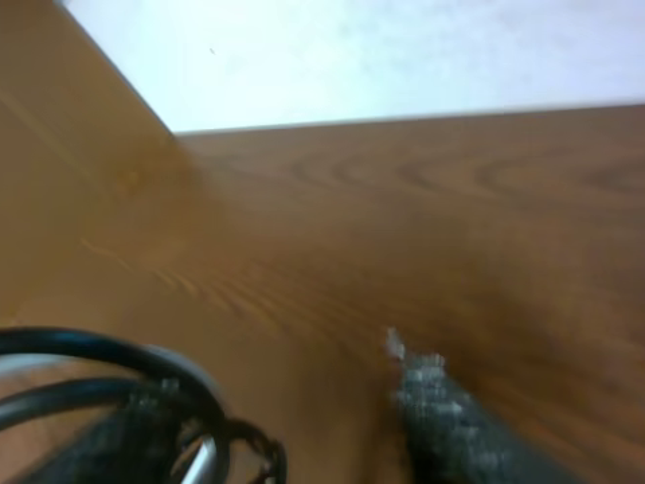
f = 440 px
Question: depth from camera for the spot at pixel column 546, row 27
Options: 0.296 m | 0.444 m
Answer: 0.444 m

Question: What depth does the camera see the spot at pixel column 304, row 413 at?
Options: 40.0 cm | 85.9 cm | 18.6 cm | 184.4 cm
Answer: 40.0 cm

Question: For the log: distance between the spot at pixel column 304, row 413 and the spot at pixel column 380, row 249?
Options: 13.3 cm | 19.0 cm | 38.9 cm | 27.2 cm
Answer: 19.0 cm

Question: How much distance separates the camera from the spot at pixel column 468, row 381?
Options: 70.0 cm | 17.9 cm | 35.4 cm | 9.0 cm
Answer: 35.4 cm

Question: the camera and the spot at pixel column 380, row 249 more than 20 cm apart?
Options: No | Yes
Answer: Yes

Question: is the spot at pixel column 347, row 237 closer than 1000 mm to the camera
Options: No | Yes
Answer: Yes

